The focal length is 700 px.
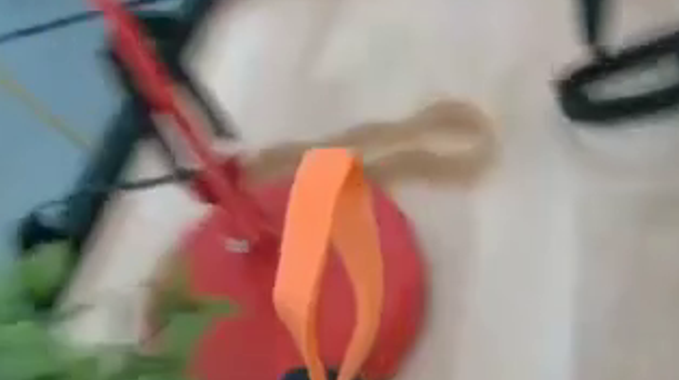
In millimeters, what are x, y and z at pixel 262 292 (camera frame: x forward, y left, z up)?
(334, 37, -50)

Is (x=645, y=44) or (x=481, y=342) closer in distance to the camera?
(x=481, y=342)

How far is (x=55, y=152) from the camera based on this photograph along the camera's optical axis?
2289mm

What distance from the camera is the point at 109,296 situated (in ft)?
1.343

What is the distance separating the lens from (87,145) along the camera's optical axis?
2.249m

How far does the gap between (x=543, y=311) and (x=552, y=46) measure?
187 millimetres

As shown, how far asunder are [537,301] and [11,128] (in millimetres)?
2600

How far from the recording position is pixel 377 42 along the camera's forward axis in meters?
0.502

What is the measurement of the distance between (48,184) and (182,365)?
2.127 m

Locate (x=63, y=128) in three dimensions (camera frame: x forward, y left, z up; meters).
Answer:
(2.382, 0.964, 0.217)

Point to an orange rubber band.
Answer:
(323, 262)

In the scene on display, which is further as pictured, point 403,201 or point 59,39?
point 59,39

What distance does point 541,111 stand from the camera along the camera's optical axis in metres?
0.401

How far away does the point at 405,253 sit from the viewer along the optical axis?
33.0 cm

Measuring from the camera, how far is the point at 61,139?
2.337m

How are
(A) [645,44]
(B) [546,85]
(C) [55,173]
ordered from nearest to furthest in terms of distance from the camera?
(A) [645,44] < (B) [546,85] < (C) [55,173]

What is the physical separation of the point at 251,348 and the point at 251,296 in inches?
1.13

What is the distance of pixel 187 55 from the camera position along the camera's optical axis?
58.5 centimetres
